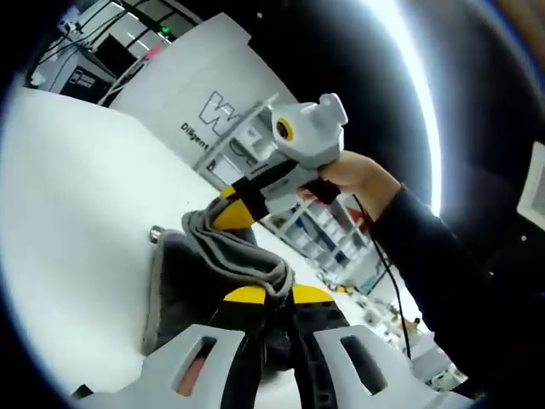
The distance between the camera and pixel [244, 88] comes out to 2.47 m.
Between pixel [264, 85] and pixel [348, 305], the one that comes first in depth is pixel [348, 305].
Along the optical axis, pixel [398, 164] is offset behind pixel [211, 159] by 0.45 m.
In this photo, of pixel [327, 127] and pixel [252, 159], the more distant one is pixel [252, 159].
From pixel [264, 85] to pixel [252, 159] it is 1.33 m.
The real-world distance between pixel [327, 127] and pixel [211, 159] is approximately 2.14 m.
